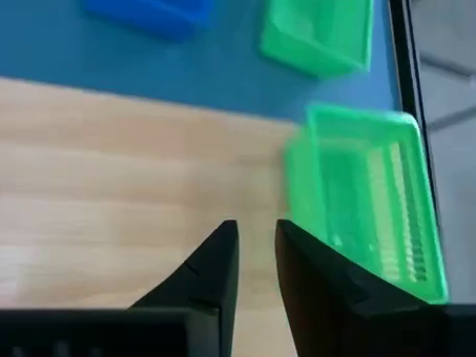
> What's the end-effector-frame vertical offset between the gripper's line and the green basket at <316, 32>?
Approximately 84 mm up.
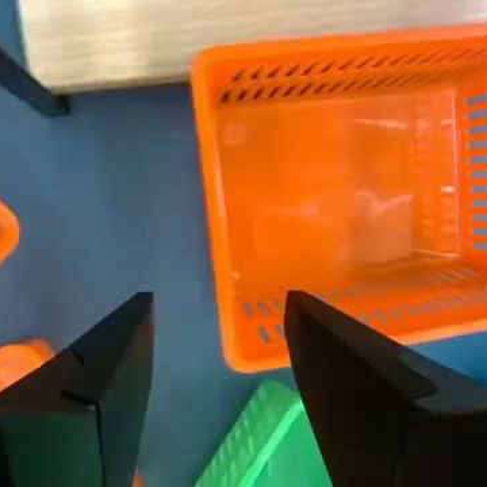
> What's the end-effector-frame vertical offset between the gripper's line and the orange basket at <401, 164>?
Approximately 18 mm up.
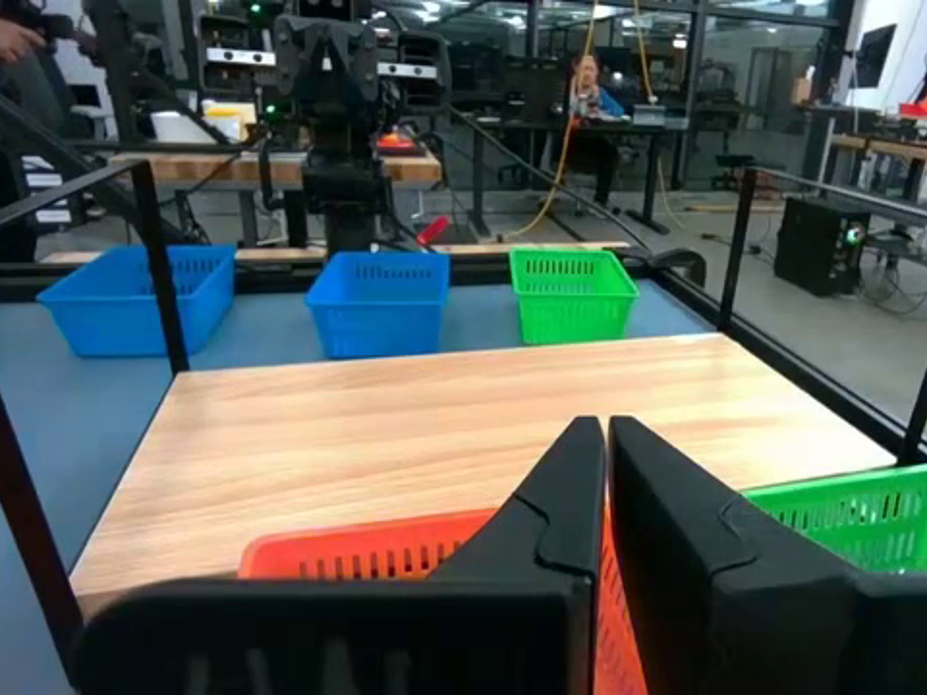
> What's the end-effector-frame vertical offset between the gripper's line and the green basket at <916, 520>?
Approximately 143 mm down.
